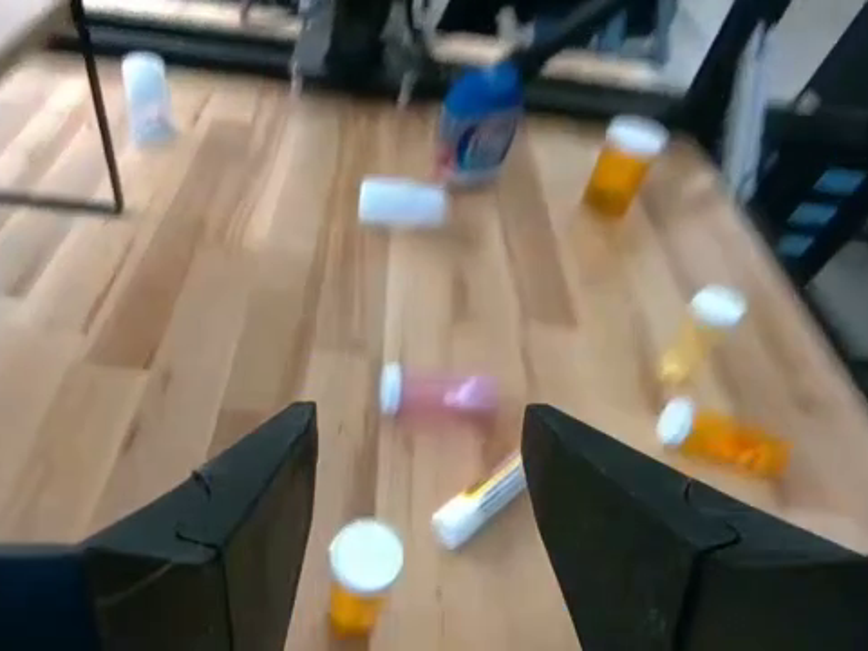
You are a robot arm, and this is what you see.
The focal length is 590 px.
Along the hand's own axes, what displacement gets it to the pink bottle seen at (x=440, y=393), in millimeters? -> Using the gripper's own axes, the move from the fingertips to the pink bottle seen at (x=440, y=393) is 25 millimeters right, 96 millimeters down and 213 millimeters forward.
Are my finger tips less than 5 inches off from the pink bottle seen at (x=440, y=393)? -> No
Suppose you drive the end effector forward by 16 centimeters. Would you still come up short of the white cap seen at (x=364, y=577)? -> No
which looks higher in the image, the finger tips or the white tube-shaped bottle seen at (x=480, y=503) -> In the image, the finger tips appear higher than the white tube-shaped bottle seen at (x=480, y=503).
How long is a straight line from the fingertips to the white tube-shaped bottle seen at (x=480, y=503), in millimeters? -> roughly 186 millimeters
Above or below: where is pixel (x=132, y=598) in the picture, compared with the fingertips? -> Pixel (x=132, y=598) appears below the fingertips in the picture.
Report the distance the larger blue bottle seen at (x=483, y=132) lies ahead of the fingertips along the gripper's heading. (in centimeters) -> Roughly 38 centimeters ahead of the tips.
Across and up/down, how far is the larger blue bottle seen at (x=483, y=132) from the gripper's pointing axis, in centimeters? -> The in-plane displacement from the gripper axis to the larger blue bottle seen at (x=483, y=132) amounts to 7 centimeters right and 4 centimeters up.
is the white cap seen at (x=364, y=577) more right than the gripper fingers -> No
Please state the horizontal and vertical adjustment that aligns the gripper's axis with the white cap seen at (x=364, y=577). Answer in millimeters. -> The in-plane displacement from the gripper axis to the white cap seen at (x=364, y=577) amounts to 15 millimeters left and 97 millimeters down.
